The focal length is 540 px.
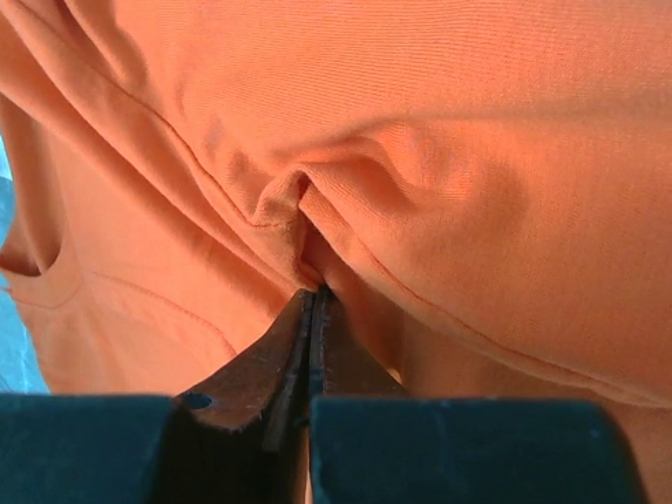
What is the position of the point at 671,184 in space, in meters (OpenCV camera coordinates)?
(0.050, -0.010, 0.080)

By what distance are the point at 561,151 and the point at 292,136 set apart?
2.28 inches

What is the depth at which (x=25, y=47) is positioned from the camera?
0.597ft

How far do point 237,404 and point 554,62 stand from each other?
68 mm

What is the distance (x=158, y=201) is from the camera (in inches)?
6.90

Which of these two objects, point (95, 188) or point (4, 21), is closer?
point (4, 21)

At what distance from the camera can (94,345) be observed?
295 mm

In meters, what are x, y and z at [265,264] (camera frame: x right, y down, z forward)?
(-0.020, 0.003, 0.153)

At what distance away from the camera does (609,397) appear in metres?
0.098

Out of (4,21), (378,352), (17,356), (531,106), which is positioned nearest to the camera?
(531,106)

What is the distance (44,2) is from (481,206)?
153 mm

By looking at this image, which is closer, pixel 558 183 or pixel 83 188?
pixel 558 183

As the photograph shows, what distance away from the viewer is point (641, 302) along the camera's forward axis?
3.48 inches

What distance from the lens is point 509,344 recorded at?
0.341 feet

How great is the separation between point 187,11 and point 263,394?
103 millimetres

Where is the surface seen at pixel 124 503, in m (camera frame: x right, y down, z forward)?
(-0.012, 0.014, 0.031)

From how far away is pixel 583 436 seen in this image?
0.033 metres

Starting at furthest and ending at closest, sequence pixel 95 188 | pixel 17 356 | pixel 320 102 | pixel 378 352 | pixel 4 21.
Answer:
pixel 17 356
pixel 95 188
pixel 4 21
pixel 378 352
pixel 320 102

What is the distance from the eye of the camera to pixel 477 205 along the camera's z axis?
98mm

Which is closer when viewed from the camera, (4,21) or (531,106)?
(531,106)

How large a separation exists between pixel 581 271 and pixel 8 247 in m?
0.321

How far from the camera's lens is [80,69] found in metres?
0.166

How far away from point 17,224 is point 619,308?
0.300 metres
